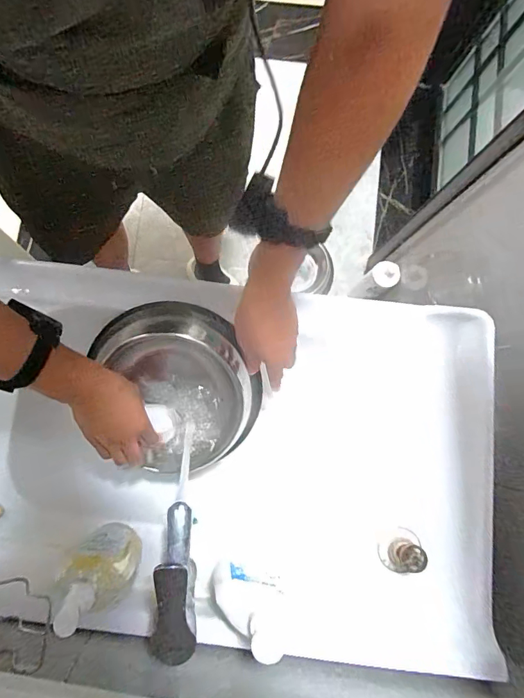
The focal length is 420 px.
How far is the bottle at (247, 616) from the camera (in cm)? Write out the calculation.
Edge pixels: (218, 562), (283, 656)
True span: about 13.0 cm
Span in the image = sqrt((283 - 218)^2 + (656 - 562)^2) = 114 px
Depth = focal length * true span / span in the image = 420 * 13.0 / 114 = 47.9 cm
